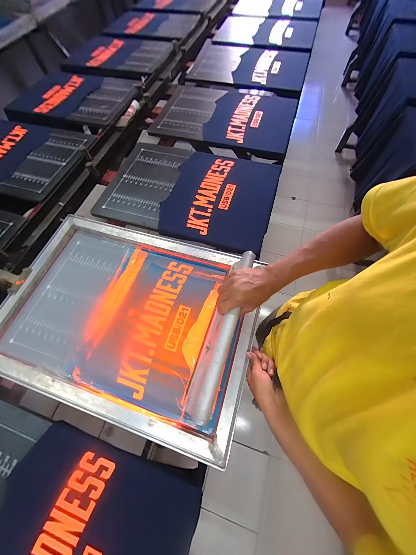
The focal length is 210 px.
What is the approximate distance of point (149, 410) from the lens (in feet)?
1.515

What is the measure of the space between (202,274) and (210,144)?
2.066ft

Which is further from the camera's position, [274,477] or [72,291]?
[274,477]

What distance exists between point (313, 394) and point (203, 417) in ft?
0.569

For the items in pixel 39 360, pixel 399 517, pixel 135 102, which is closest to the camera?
pixel 399 517

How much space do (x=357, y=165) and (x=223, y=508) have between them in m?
1.885

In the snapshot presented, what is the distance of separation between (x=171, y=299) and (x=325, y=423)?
0.411 m

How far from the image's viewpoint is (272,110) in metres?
0.894

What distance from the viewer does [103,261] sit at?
24.71 inches

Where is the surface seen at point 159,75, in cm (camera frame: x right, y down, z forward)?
(-24.8, -103.1, 105.6)

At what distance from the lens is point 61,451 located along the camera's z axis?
0.436 m

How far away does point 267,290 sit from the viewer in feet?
1.328

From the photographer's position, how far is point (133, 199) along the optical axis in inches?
28.74

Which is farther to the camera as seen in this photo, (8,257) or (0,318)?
(8,257)

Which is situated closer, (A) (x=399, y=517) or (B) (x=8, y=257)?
(A) (x=399, y=517)

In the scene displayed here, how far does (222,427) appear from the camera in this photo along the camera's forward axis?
0.429 meters

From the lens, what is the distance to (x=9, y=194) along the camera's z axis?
75.9cm

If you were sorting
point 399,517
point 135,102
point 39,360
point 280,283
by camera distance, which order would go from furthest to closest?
1. point 135,102
2. point 39,360
3. point 280,283
4. point 399,517

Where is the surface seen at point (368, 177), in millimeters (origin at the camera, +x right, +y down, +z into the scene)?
(721, -450, 930)

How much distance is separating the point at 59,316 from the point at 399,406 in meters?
0.678

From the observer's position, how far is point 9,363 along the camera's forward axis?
0.497 m

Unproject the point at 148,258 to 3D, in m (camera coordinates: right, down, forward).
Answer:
(-0.180, -0.058, 0.627)

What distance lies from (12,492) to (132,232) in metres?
0.631
